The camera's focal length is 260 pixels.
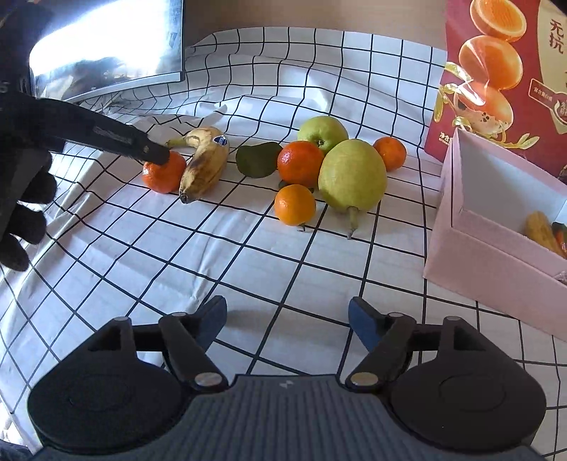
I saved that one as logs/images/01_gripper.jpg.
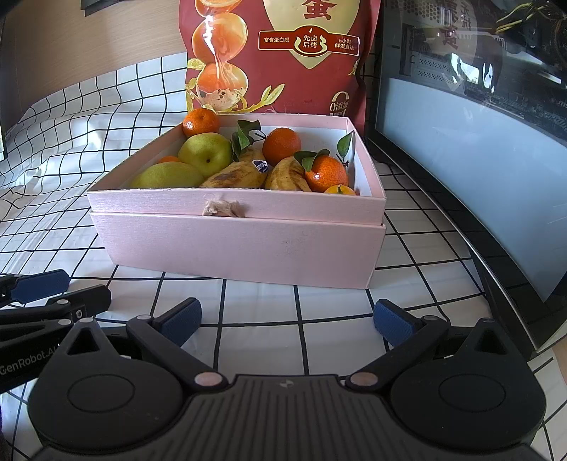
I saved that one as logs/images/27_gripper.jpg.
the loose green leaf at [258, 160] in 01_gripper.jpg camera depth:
0.263 m.
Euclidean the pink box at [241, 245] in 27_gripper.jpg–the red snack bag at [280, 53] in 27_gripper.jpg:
0.239 m.
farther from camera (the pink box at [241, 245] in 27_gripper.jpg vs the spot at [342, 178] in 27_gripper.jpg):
The spot at [342, 178] in 27_gripper.jpg.
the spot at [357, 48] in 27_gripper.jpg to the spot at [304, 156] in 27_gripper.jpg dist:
0.160 m.
